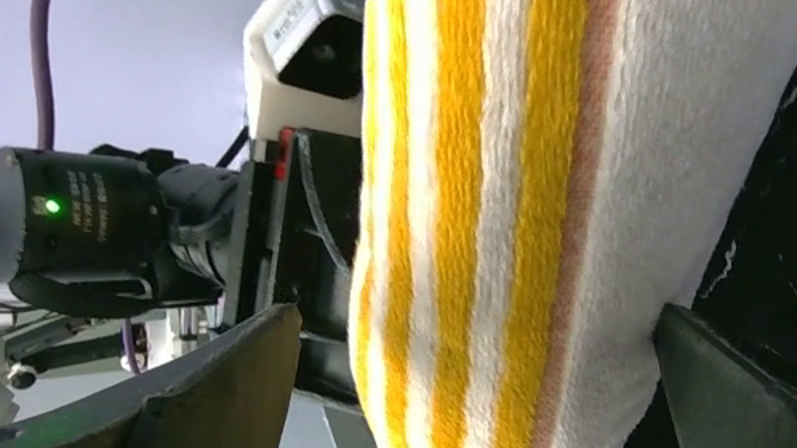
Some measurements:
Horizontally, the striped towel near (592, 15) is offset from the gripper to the right.
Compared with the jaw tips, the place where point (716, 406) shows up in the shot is lower.
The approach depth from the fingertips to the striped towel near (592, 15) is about 0.014 meters.
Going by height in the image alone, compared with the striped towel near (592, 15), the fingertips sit lower.
